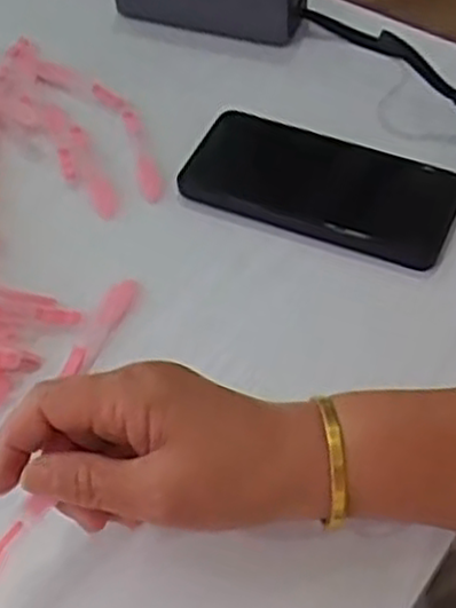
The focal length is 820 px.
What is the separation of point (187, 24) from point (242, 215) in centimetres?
18.8

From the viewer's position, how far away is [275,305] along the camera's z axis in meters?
0.45

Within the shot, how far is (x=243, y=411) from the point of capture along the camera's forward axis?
31.0 centimetres

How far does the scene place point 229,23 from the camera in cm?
59.3

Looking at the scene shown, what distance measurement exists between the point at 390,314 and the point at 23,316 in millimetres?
194

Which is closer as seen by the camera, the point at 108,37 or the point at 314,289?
the point at 314,289

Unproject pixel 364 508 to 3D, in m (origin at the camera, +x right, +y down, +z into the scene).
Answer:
(0.055, 0.082, 0.317)

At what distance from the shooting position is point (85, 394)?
12.08 inches

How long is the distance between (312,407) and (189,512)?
6.8 cm

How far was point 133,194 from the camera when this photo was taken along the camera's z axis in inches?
19.76

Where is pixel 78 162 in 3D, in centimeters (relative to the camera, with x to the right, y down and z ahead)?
(-8.9, -8.3, 51.7)

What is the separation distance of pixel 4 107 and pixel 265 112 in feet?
0.53

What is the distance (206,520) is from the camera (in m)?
0.30

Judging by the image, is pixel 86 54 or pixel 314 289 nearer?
pixel 314 289

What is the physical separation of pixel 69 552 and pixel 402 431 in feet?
0.51

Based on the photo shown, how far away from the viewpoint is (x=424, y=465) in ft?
1.04

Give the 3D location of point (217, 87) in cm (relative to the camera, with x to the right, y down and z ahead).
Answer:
(-0.6, -13.8, 55.6)

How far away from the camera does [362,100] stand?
1.817 feet

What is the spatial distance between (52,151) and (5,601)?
0.28m

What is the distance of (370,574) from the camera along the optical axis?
1.120 ft

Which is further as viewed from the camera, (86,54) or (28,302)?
(86,54)
